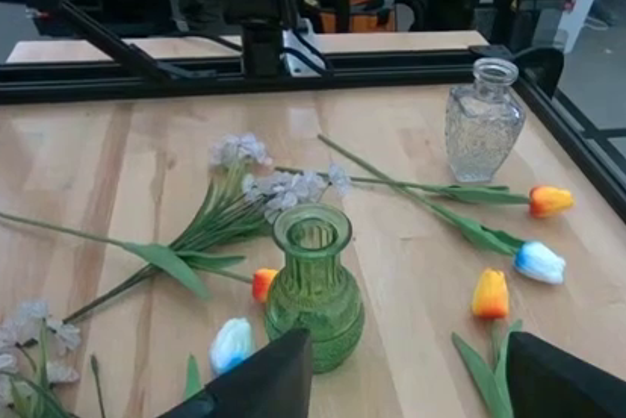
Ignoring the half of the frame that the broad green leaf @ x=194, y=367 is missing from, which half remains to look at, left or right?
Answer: Left
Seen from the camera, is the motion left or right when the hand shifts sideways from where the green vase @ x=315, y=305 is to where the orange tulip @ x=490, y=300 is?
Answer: Right
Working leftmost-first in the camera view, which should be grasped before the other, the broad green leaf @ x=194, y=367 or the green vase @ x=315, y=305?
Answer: The broad green leaf
